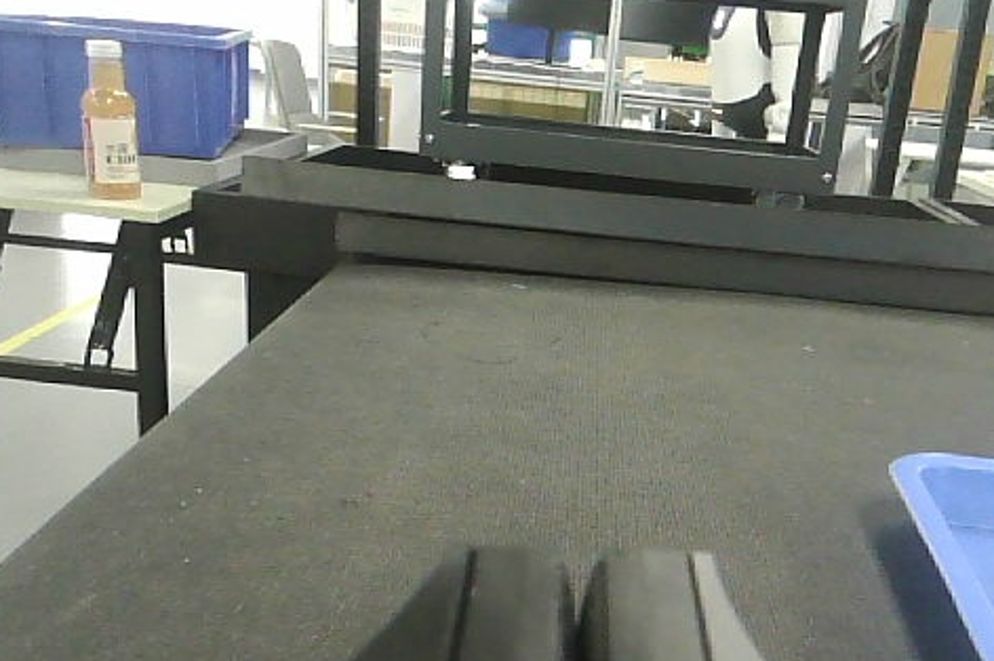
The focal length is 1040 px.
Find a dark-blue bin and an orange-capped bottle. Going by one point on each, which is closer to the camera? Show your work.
Dark-blue bin: at (190, 87), depth ≈ 136.7 cm
Orange-capped bottle: at (110, 121), depth ≈ 123.8 cm
Depths: 123.8 < 136.7
Closer to the camera: orange-capped bottle
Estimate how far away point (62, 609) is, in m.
0.396
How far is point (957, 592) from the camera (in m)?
0.409
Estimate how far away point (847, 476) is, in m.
0.594
